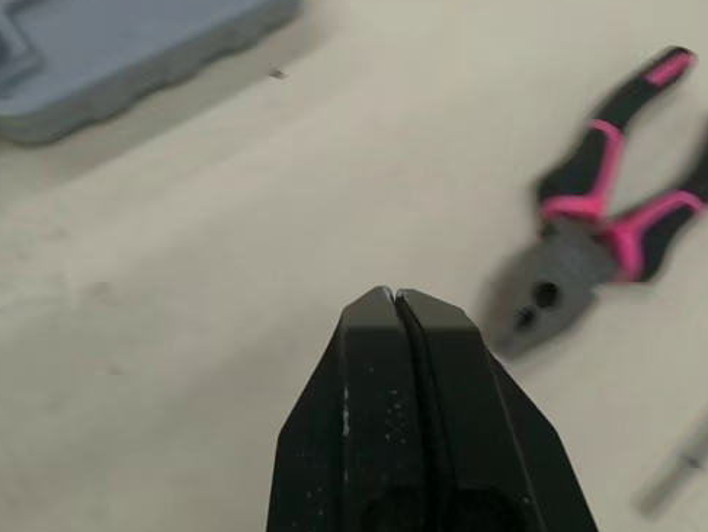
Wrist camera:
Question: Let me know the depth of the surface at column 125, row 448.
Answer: 144 millimetres

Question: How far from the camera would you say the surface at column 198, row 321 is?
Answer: 158 millimetres

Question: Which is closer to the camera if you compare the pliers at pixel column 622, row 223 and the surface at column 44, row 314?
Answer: The surface at column 44, row 314

